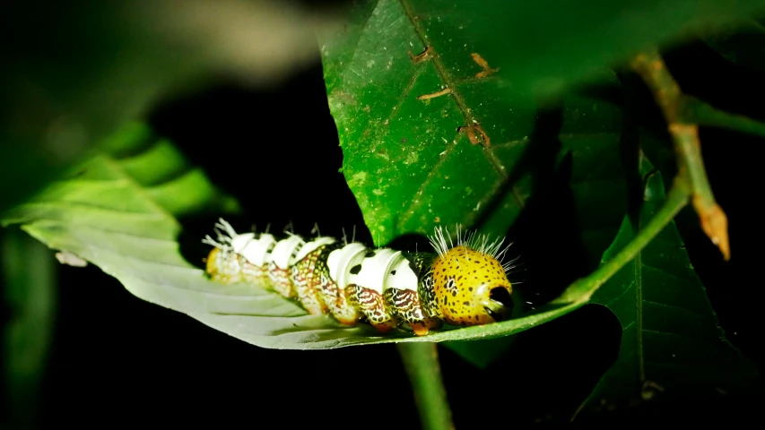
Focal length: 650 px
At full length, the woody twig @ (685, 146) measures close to 3.7 centimeters.
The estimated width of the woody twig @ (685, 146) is 0.4 centimeters.
